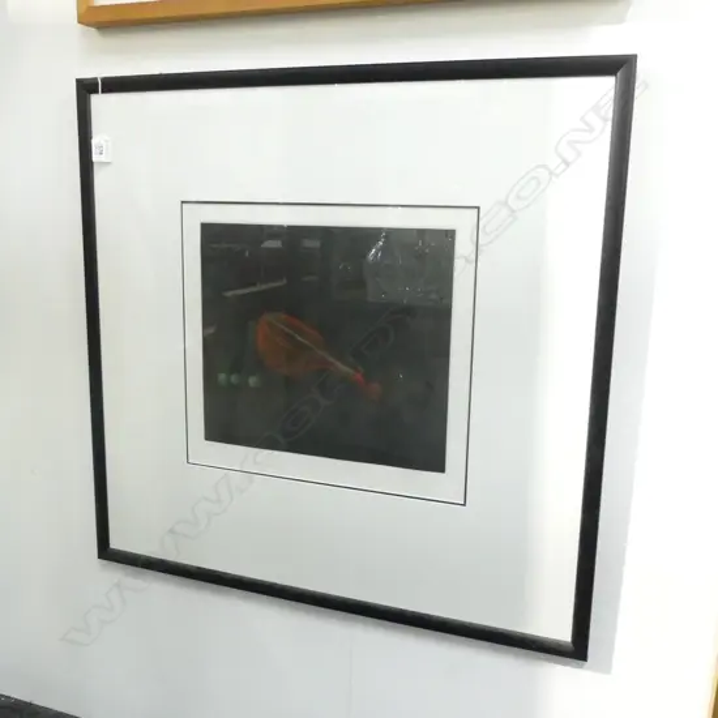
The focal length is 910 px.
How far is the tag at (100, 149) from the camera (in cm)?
127.2
